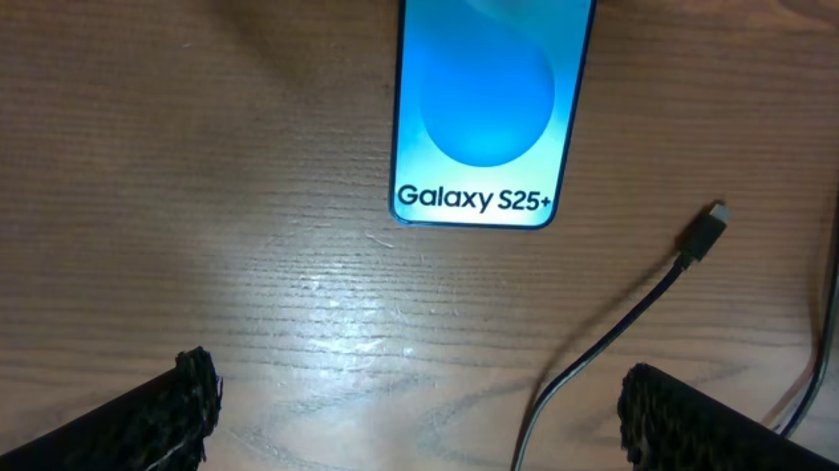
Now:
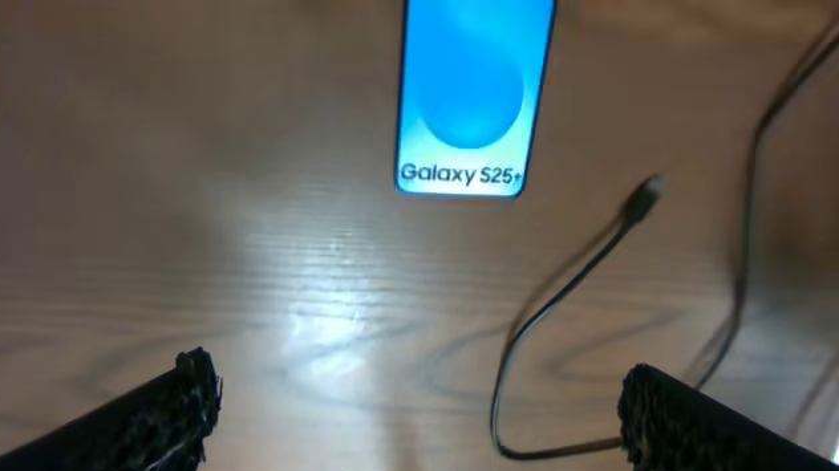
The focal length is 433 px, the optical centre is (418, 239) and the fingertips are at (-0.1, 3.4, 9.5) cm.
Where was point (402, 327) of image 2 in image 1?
[402, 380]
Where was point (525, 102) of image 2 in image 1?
[556, 109]
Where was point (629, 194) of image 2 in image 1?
[687, 223]
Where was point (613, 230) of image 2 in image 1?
[667, 266]
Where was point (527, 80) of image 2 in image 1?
[560, 82]
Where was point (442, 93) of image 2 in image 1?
[450, 99]
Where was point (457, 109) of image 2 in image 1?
[469, 118]
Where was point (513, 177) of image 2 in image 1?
[540, 202]
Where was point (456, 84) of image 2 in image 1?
[468, 86]
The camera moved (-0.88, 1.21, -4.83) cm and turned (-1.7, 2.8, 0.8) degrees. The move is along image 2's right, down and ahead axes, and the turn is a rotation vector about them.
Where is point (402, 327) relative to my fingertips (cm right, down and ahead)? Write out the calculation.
Same point in image 1: (402, 380)
Lens distortion: small
Without the rotation = (402, 380) rotated by (1.7, -2.8, -0.8) degrees = (383, 367)
Shift in y = 367 - 327 = 40 px
Pixels from centre = 367 - 239 = 128 px
Depth = (focal length * move down - pixels from centre * move ahead) / shift = (433 * 1.21 - 128 * (-4.83)) / 40 = (523.93 - (-618.24)) / 40 = 1142.17 / 40 = 28.6 cm
Right of the camera = (x - centre x) * depth / focal length = (402 - 418) * 28.6 / 433 = -1.1 cm
Down from the camera = (y - centre y) * depth / focal length = (327 - 239) * 28.6 / 433 = 5.8 cm
From the fingertips = (right, down, depth) - fingertips = (-1.1, 5.8, 28.6) - (-0.1, 3.4, 9.5) = (-1.0, 2.4, 19.1) cm
If I closed now, would that point be between the fingertips? no
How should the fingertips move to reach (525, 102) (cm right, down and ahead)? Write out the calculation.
Same point in image 1: (556, 109)
Lens distortion: small
Without the rotation = (556, 109) rotated by (1.7, -2.8, -0.8) degrees = (532, 95)
Shift in x = 532 - 525 = 7 px, too small to triangulate
Depth ≈ 22.6 cm
Right of the camera = (x - centre x) * depth / focal length = (525 - 418) * 22.6 / 433 = 5.6 cm
Down from the camera = (y - centre y) * depth / focal length = (102 - 239) * 22.6 / 433 = -7.2 cm
From the fingertips = (right, down, depth) - fingertips = (5.6, -7.2, 22.6) - (-0.1, 3.4, 9.5) = (5.7, -10.6, 13.1) cm
If I closed now, would that point be between the fingertips? no
